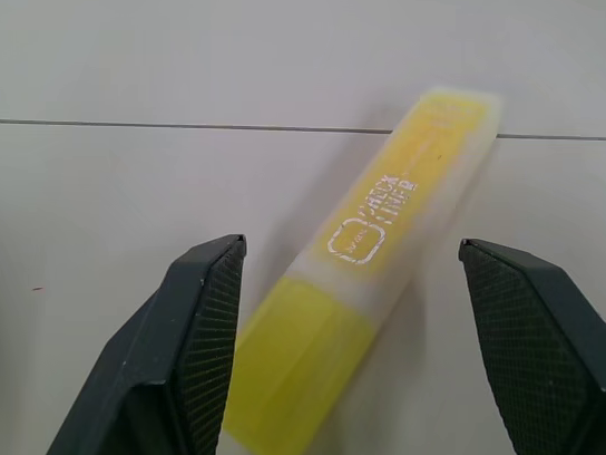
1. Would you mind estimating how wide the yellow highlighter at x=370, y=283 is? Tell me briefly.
Probably around 2.7cm.
